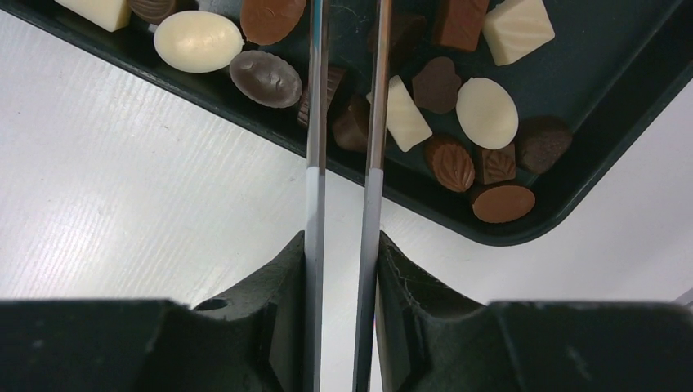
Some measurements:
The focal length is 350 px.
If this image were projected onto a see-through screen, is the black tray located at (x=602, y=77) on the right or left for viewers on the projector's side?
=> right
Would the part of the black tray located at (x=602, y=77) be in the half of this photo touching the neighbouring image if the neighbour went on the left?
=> no
